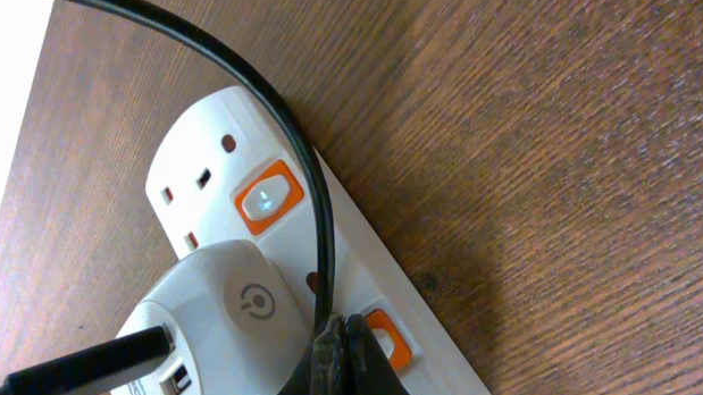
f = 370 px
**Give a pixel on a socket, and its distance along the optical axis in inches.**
(232, 165), 4.8 in

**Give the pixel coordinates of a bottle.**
No bottle in view, so I can't say.

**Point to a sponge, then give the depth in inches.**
The camera can't see the sponge from here.

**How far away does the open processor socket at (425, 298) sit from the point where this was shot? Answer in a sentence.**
No open processor socket in view, so I can't say.

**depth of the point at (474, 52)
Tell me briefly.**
About 4.0 in.

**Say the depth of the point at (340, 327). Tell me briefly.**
Approximately 3.3 in.

